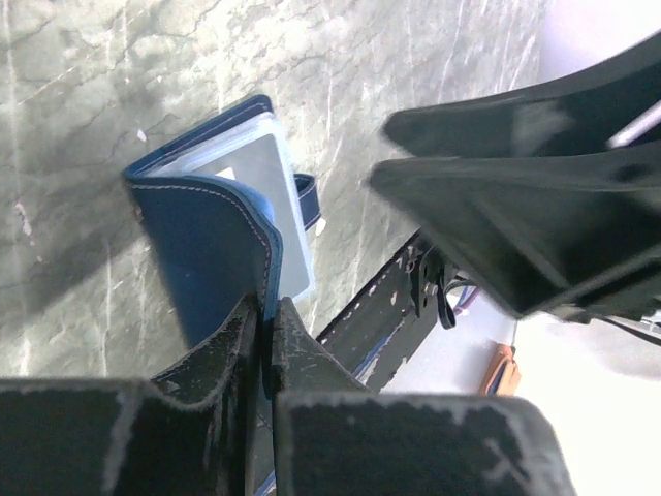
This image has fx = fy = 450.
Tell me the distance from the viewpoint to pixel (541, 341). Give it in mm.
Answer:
978 millimetres
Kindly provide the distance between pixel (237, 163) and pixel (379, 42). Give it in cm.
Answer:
13.6 centimetres
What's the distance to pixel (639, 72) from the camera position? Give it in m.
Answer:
0.169 metres
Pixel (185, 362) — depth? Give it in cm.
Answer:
8.8 centimetres
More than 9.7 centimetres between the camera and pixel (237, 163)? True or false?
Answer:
True
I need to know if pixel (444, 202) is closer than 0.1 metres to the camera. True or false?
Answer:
False
